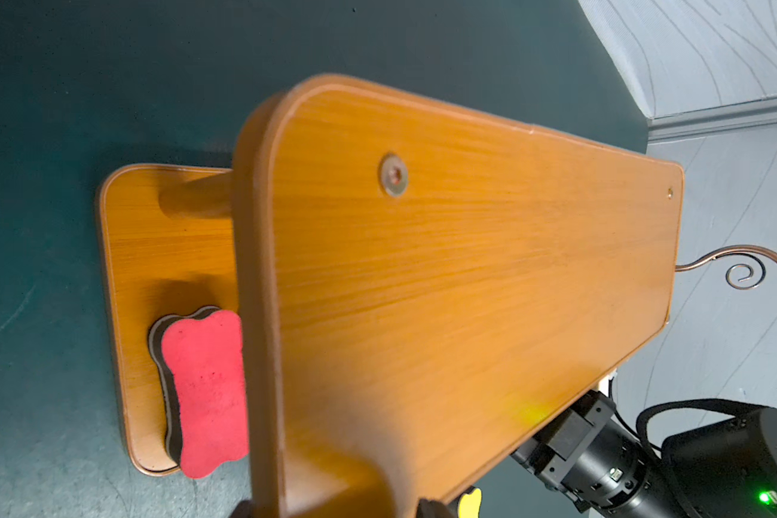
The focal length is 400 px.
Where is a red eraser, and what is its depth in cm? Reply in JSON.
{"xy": [202, 362], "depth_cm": 18.2}
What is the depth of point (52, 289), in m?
0.163
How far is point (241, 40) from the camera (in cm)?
20.2
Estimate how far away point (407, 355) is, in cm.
8.9
